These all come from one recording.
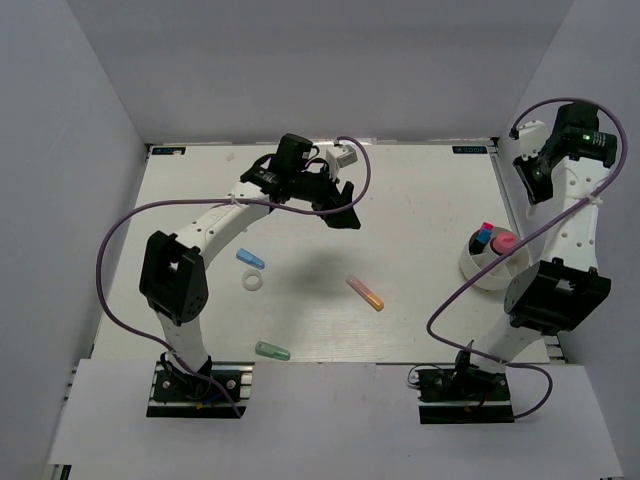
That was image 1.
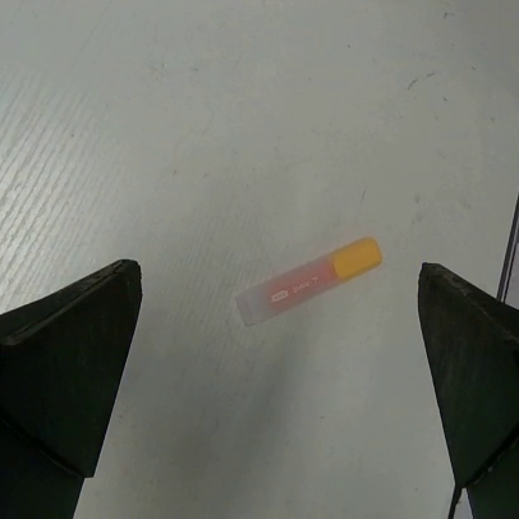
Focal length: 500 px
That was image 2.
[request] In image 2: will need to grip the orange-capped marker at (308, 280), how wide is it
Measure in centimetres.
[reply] 2.4 cm
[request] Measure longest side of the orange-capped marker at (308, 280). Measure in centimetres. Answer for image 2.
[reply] 11.7 cm
